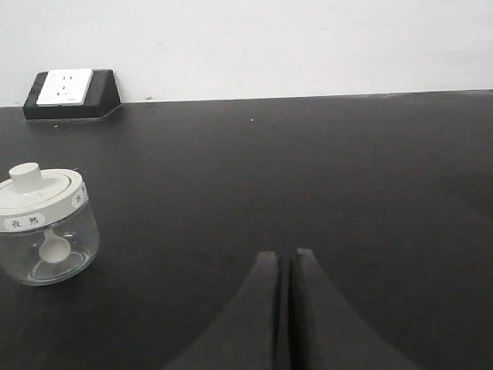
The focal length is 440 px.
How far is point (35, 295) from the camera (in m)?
0.381
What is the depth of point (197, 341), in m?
0.079
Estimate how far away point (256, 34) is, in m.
0.821
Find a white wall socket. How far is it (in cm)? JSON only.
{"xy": [66, 85], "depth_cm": 83.0}
